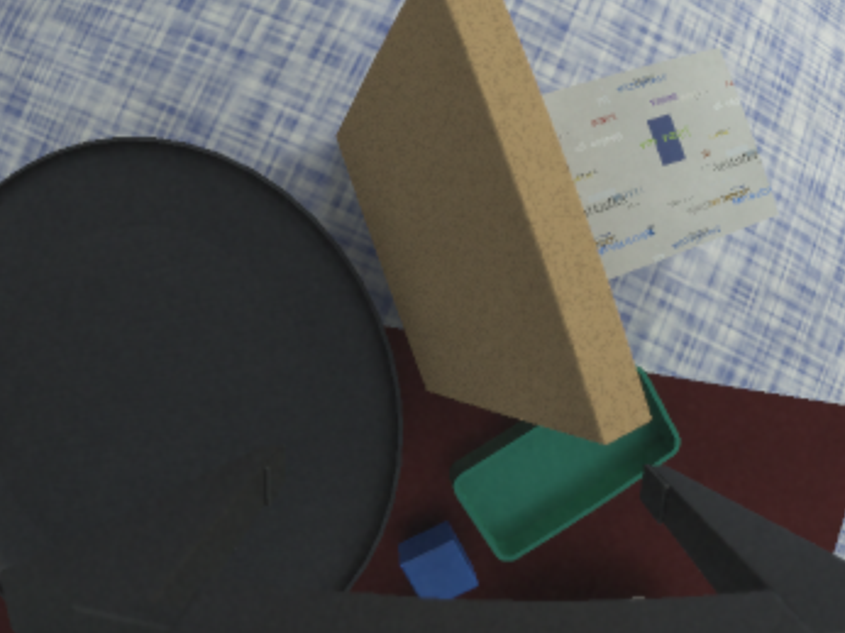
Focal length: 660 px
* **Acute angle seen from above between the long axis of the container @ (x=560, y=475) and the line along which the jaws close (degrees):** 35
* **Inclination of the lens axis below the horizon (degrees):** 85
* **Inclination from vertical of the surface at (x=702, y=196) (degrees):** 90
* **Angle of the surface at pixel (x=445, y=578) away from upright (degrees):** 90
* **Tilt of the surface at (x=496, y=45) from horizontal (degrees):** 12
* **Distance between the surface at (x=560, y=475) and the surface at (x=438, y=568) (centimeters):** 8
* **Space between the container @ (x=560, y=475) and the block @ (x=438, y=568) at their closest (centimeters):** 1
